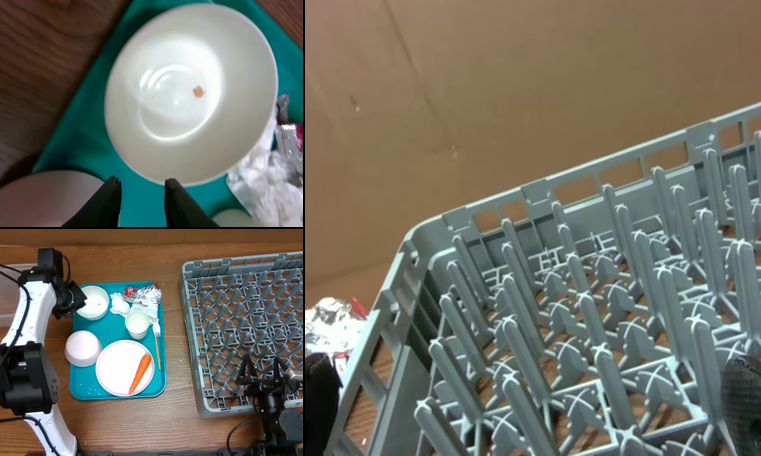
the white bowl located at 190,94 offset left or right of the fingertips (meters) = right by 0.039
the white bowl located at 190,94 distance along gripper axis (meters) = 0.088
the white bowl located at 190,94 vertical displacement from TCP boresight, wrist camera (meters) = up by 0.012
